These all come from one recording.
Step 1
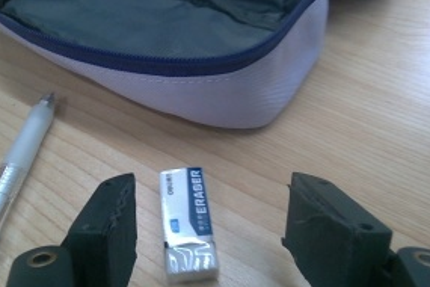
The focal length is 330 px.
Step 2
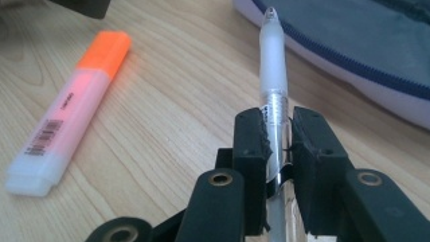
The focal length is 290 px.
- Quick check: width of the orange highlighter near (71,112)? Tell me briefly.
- Close to 2.5 cm.
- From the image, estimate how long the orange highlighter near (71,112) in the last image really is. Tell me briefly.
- Maybe 12.0 cm.
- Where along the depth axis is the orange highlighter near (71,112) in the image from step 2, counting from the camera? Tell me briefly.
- Roughly 16.7 cm.
